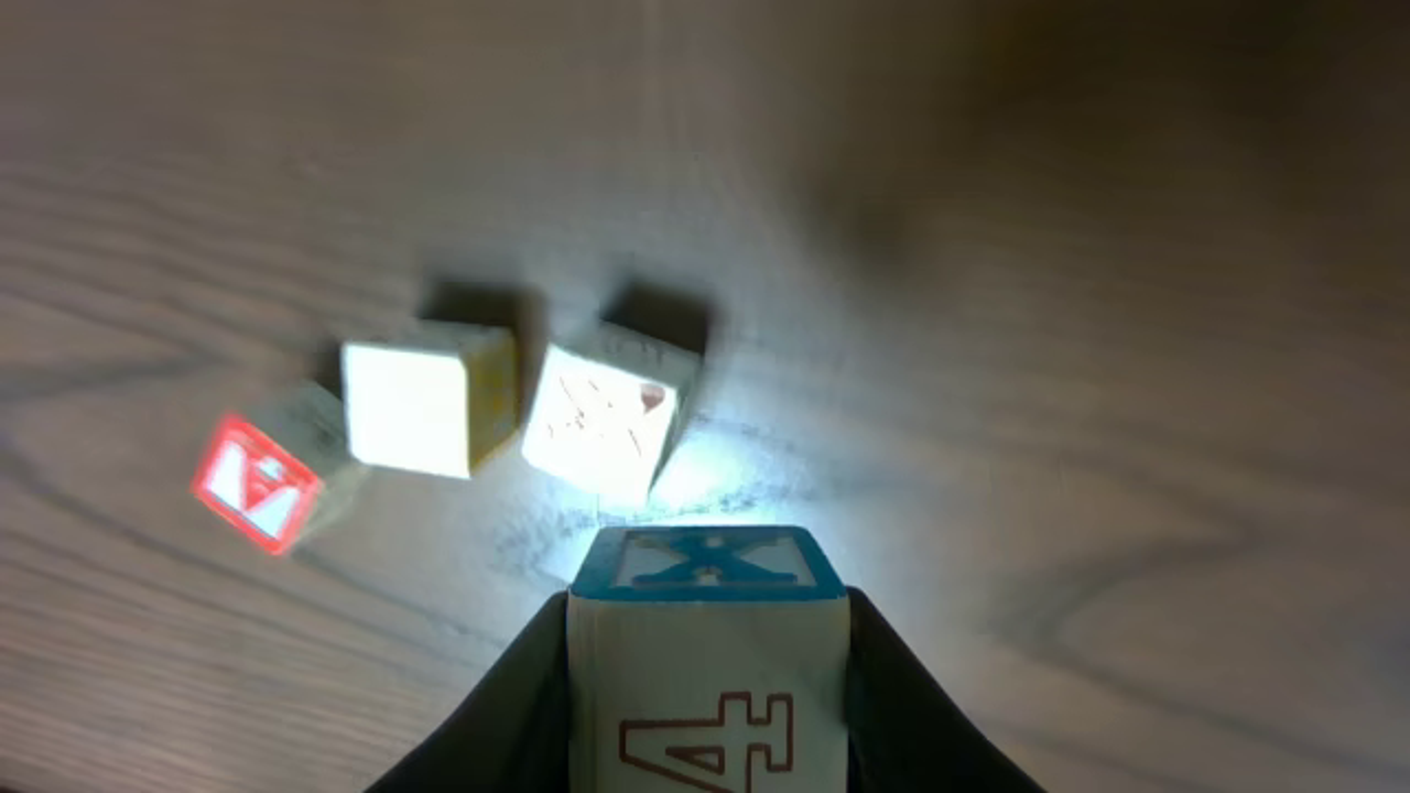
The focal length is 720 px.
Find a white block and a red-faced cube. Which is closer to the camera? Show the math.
White block: at (604, 428), depth ≈ 16.1 cm
Red-faced cube: at (276, 474), depth ≈ 18.1 cm
Comparison: 16.1 < 18.1
Closer to the camera: white block
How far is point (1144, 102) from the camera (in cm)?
15.0
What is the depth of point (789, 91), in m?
0.162
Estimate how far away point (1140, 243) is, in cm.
15.7
